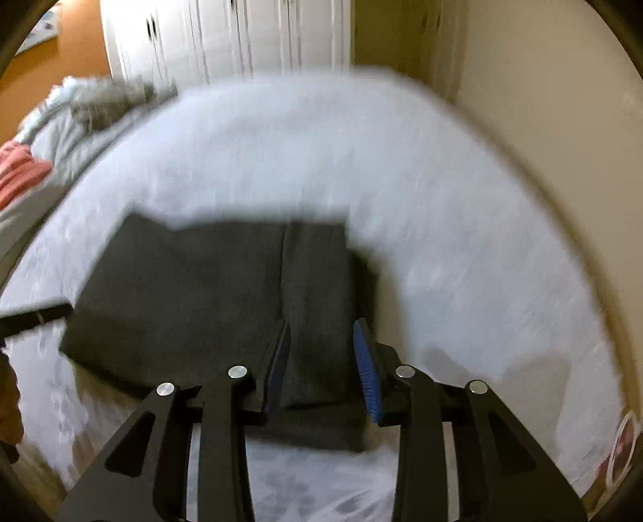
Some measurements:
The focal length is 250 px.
**Question:** Estimate, in the real 3D scene, the distance from the spot at (350,60) to the spot at (259,113). (in inches)
**Answer:** Approximately 63.2 inches

**Question:** From where the camera stands, is the spot at (459,330) or the spot at (259,113) closer?
**Answer:** The spot at (459,330)

**Question:** For the spot at (286,68) and the spot at (227,86), whose distance to the camera is larger?
**Answer:** The spot at (286,68)

